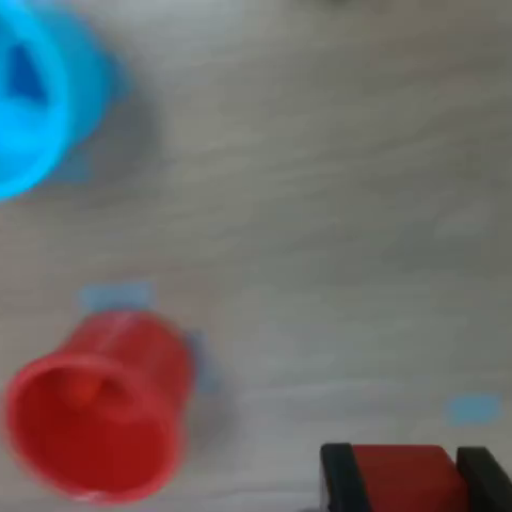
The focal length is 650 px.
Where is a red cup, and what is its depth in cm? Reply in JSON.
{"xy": [95, 410], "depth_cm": 40.9}
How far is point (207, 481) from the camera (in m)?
0.44
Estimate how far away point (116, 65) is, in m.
0.34
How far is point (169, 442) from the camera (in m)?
0.33
